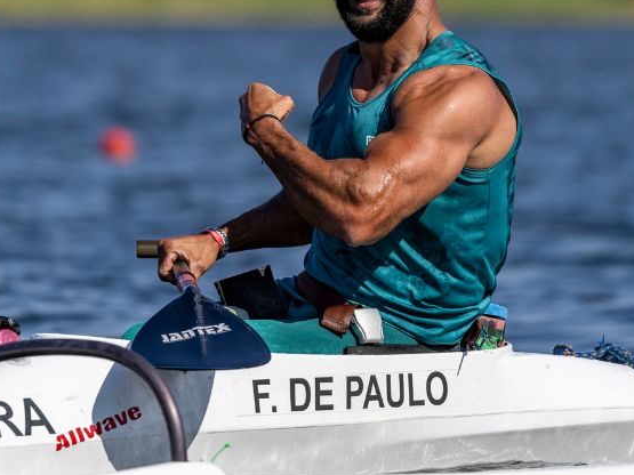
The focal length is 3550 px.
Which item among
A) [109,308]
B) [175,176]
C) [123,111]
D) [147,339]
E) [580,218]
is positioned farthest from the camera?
[123,111]

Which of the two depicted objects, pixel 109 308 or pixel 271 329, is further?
pixel 109 308

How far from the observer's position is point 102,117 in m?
51.0

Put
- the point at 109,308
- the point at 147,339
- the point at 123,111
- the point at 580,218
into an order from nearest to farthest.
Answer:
the point at 147,339
the point at 109,308
the point at 580,218
the point at 123,111

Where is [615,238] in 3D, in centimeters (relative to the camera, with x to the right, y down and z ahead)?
(232, 0, 2771)

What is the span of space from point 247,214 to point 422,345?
4.20ft

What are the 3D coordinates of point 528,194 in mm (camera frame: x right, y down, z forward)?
(1992, -404, 33495)

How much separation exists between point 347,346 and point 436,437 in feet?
1.90

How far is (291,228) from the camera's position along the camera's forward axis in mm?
13189

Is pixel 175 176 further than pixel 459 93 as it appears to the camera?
Yes

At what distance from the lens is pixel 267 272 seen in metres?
12.7

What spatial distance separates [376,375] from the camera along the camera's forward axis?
12.0 metres

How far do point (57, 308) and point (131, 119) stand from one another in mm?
29036

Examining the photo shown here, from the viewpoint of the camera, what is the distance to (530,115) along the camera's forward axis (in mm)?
52397

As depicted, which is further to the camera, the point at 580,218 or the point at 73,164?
the point at 73,164

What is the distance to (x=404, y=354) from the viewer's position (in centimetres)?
1204

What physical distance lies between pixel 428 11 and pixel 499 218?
0.74m

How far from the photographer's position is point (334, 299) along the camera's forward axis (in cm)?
1223

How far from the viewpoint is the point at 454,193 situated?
38.7 ft

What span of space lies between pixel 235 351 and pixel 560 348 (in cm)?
234

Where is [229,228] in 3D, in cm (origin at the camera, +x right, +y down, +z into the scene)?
(-32, -3, 1305)

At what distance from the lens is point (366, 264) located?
1202 cm

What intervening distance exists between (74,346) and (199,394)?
1.05m
